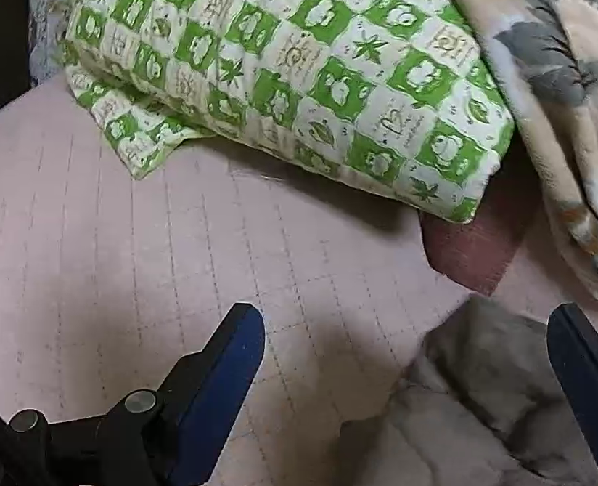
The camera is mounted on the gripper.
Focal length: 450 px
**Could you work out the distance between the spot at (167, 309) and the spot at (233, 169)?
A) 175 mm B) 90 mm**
A) 175 mm

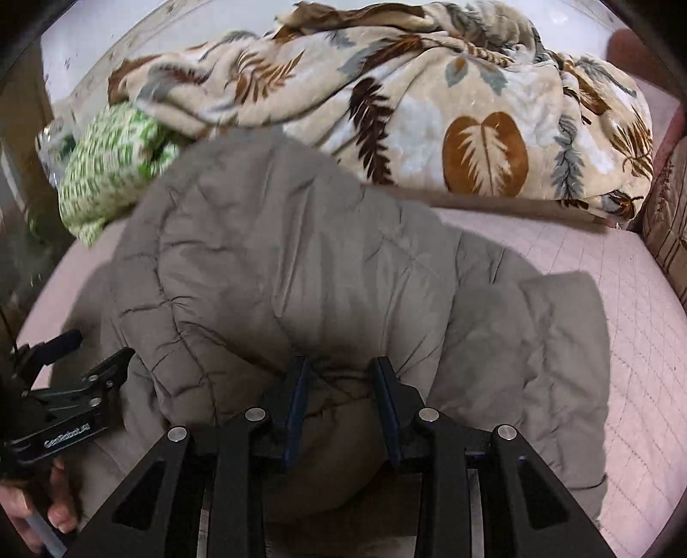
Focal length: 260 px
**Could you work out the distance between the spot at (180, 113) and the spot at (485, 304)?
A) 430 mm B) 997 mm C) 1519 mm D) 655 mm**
A) 430 mm

